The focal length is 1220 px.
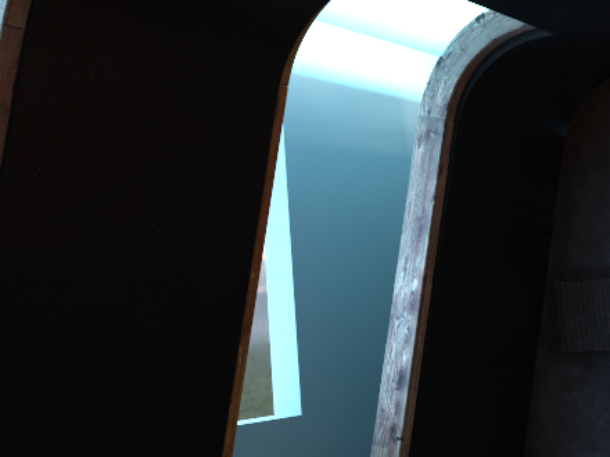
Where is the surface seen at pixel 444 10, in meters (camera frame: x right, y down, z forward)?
(0.94, -1.46, 8.10)

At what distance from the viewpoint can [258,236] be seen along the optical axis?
5.67m

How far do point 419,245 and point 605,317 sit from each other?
174cm

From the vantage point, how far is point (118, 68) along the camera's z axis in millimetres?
4697

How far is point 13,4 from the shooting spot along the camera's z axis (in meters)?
4.23

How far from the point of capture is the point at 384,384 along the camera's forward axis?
7134 mm

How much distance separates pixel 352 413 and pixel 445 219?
63.4 inches

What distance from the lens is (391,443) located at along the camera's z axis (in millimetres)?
7104

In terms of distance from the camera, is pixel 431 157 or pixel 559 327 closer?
pixel 431 157

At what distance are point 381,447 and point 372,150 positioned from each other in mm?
2253

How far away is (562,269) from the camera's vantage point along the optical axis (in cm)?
829

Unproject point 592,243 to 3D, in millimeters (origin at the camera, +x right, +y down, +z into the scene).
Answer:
(1884, 81, 8176)

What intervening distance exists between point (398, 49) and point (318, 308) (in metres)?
2.28

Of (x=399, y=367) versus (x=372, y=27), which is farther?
(x=372, y=27)

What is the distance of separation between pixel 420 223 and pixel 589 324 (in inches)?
69.5

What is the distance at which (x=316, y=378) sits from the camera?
7.72 m

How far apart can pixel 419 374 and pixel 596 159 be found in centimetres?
208

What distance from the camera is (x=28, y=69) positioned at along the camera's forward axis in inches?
170

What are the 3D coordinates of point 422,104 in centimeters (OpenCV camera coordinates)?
(68, -71, 703)

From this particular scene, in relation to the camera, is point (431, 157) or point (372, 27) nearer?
point (431, 157)

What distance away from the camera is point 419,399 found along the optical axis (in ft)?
23.4
